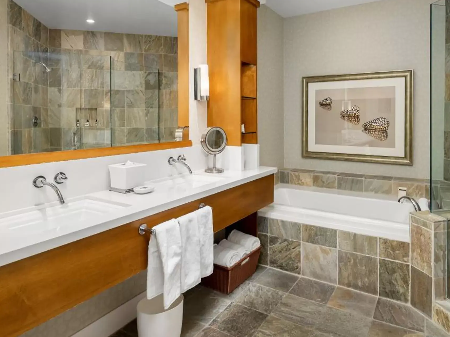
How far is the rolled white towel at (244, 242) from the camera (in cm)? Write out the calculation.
Opposite edges: (231, 231), (257, 249)
Physical size ~ 27.4 cm
Size in the image = sqrt((257 - 231)**2 + (249 - 231)**2) = 32 px
Focal length ~ 320 px
Distance from the camera = focal length * physical size / size in the image = 320 * 27.4 / 32 = 274.0 cm
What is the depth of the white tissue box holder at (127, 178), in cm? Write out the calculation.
Opposite edges: (109, 176), (144, 176)
Physical size ~ 21.1 cm
Size in the image = 144 - 109 = 35 px
Distance from the camera = focal length * physical size / size in the image = 320 * 21.1 / 35 = 192.9 cm
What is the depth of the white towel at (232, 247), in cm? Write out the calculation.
Opposite edges: (222, 240), (246, 255)
Physical size ~ 24.1 cm
Size in the image = sqrt((246 - 222)**2 + (255 - 240)**2) = 28 px
Distance from the camera = focal length * physical size / size in the image = 320 * 24.1 / 28 = 275.4 cm
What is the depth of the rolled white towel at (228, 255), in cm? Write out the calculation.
Opposite edges: (213, 248), (243, 257)
Physical size ~ 24.5 cm
Size in the image = sqrt((243 - 213)**2 + (257 - 248)**2) = 31 px
Distance from the camera = focal length * physical size / size in the image = 320 * 24.5 / 31 = 252.9 cm
